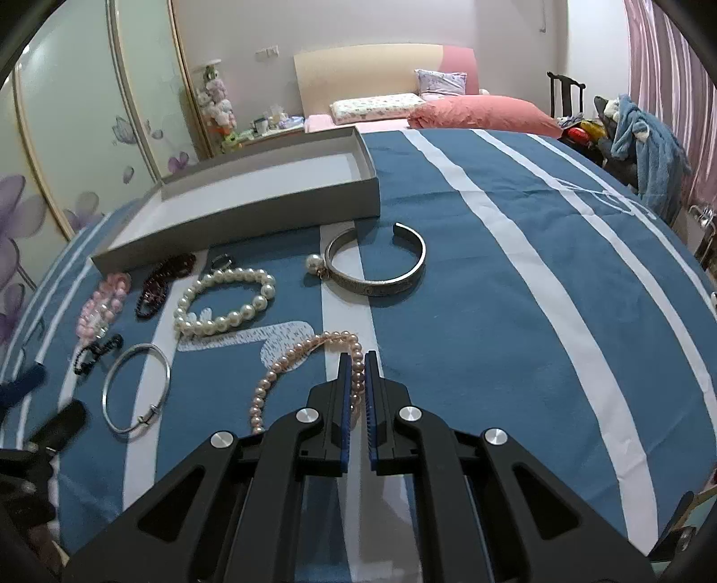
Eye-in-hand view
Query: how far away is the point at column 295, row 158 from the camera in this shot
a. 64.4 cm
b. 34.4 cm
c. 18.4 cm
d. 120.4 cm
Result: b. 34.4 cm
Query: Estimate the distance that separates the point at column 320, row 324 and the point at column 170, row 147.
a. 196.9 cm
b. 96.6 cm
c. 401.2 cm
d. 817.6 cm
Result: a. 196.9 cm
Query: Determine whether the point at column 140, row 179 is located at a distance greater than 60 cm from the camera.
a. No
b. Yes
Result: b. Yes
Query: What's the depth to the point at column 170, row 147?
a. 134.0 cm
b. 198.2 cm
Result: a. 134.0 cm
